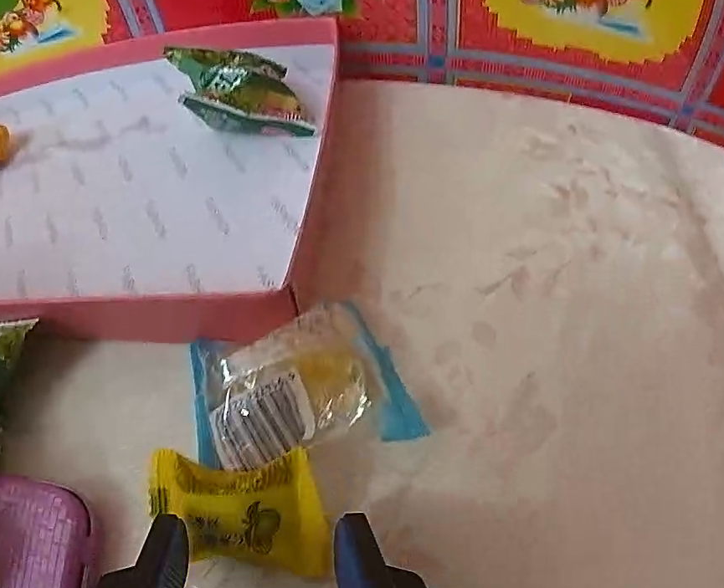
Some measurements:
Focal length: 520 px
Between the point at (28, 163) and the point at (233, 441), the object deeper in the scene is the point at (28, 163).
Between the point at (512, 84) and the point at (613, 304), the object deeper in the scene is the point at (512, 84).
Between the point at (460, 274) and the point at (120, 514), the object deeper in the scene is the point at (460, 274).
